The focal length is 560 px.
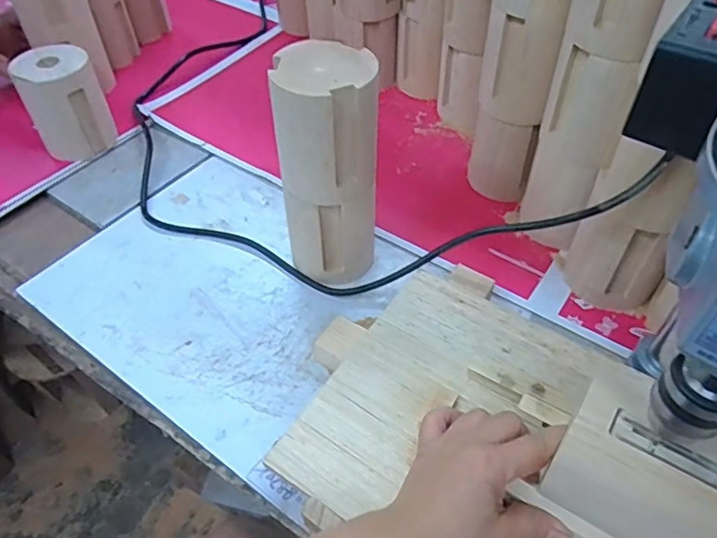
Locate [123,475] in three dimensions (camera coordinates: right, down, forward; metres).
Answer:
(-0.463, 0.407, 1.105)

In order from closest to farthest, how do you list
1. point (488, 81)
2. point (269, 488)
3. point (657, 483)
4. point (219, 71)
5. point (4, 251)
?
point (657, 483) → point (269, 488) → point (488, 81) → point (4, 251) → point (219, 71)

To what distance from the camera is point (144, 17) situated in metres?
0.811

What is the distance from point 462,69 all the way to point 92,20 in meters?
0.468

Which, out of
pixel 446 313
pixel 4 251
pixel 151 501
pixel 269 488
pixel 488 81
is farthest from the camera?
pixel 151 501

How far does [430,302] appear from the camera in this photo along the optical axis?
47.0cm

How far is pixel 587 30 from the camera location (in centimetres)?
40.9

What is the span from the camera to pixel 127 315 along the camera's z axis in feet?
1.639

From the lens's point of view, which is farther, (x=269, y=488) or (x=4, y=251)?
(x=4, y=251)

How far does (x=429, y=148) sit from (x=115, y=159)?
1.210ft

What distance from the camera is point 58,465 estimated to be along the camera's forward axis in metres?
1.147

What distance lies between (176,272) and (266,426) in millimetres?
192

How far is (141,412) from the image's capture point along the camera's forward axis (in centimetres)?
48.3

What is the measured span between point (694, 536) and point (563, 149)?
30.7cm

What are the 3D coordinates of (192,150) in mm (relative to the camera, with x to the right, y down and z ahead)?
(-197, -141, 665)

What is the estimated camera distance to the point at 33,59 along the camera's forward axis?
608mm

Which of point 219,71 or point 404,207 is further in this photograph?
point 219,71

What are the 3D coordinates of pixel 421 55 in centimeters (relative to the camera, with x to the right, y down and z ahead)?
(7.7, -25.9, 68.0)

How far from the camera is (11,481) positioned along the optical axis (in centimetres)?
112.2

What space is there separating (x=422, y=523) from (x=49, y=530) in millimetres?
1015

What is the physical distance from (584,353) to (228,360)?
0.286 metres

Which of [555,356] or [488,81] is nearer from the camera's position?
[555,356]

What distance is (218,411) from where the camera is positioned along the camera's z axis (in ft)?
1.441
